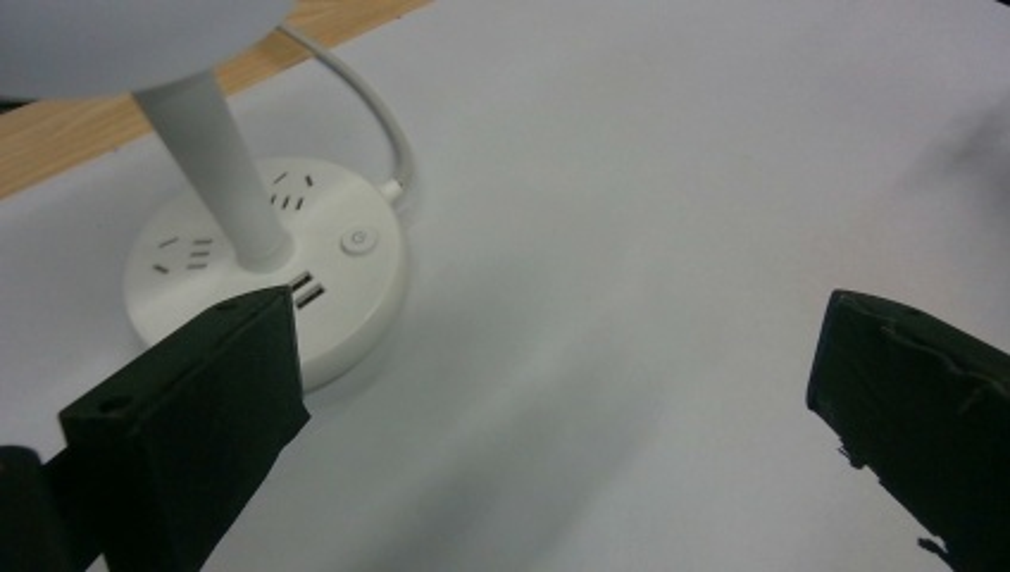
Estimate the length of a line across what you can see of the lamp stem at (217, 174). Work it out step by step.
Physical size ≈ 2.0 cm
Edge pixels: (193, 187), (248, 159)
Size in pixels = √((248 - 193)² + (187 - 159)²) = 62 px
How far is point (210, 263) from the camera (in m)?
0.217
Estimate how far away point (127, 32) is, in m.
0.105
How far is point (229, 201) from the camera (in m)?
0.183
